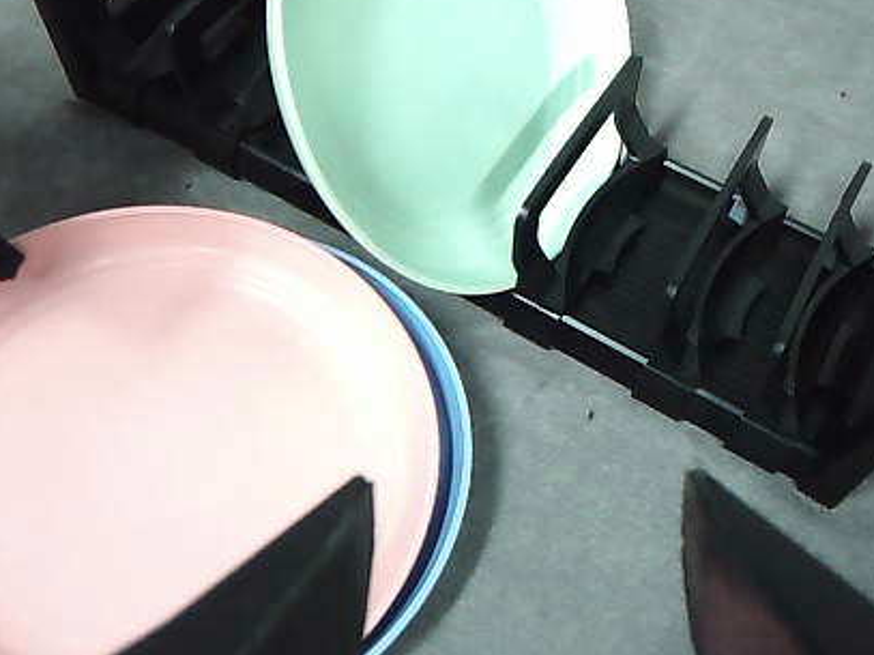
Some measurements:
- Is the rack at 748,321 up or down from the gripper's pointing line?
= down
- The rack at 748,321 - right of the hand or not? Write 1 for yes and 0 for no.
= 1
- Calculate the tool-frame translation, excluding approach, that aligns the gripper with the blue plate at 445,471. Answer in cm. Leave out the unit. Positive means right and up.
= (-3.2, -13.6)
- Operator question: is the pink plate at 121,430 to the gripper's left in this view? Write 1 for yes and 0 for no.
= 1
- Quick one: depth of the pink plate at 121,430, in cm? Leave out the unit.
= 38.3
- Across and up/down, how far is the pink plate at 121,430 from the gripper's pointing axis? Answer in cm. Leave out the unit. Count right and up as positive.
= (-16.0, -12.4)
